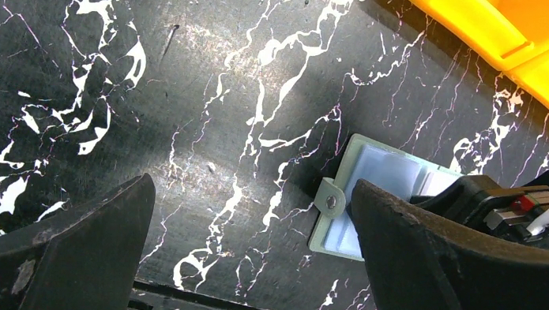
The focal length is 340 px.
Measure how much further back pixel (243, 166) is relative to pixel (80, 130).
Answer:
48 mm
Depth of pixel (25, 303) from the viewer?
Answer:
66 mm
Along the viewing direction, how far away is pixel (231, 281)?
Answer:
270 mm
